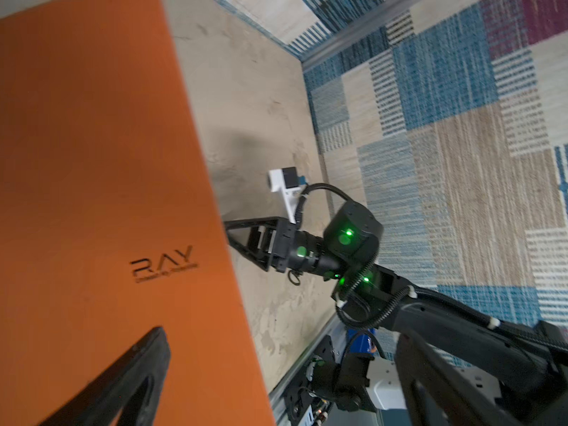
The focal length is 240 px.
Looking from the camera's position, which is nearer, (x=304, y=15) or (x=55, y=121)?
(x=55, y=121)

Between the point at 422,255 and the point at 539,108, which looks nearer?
the point at 539,108

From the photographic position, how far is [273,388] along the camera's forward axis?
45.0 cm

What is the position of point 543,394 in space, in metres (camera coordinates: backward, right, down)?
(-0.278, 0.307, 0.200)

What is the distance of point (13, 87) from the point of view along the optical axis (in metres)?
0.13

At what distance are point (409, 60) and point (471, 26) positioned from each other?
13.3 cm

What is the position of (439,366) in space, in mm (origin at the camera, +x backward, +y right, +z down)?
(-71, 47, 43)

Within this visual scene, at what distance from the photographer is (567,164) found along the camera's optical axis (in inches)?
18.76

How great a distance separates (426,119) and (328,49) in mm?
352

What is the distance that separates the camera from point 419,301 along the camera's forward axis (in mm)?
331

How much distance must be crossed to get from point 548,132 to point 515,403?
0.50 meters

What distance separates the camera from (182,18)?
39.3cm

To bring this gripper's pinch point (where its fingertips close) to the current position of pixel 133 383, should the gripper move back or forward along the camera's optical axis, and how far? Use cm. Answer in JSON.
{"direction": "back", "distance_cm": 2.2}

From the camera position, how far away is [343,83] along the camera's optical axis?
707 millimetres

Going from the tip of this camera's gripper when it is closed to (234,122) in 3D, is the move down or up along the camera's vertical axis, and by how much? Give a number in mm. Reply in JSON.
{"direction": "up", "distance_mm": 212}

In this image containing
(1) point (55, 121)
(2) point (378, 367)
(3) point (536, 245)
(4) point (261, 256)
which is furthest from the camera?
(3) point (536, 245)

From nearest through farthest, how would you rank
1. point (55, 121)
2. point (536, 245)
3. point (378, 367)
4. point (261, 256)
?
1. point (55, 121)
2. point (261, 256)
3. point (378, 367)
4. point (536, 245)

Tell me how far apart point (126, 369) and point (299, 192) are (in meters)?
0.32

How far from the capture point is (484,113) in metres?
0.54

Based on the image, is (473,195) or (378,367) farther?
(473,195)

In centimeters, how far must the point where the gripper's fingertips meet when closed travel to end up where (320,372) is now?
49.7

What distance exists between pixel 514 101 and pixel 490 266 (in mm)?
360

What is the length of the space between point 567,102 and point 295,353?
29.07 inches

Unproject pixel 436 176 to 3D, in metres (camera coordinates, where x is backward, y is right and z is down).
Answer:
(-0.609, 0.399, -0.089)

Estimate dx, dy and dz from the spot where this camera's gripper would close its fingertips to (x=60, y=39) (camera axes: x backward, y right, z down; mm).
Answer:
(-42, -130, -142)

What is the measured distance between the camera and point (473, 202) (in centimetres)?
57.4

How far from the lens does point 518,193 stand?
0.53 meters
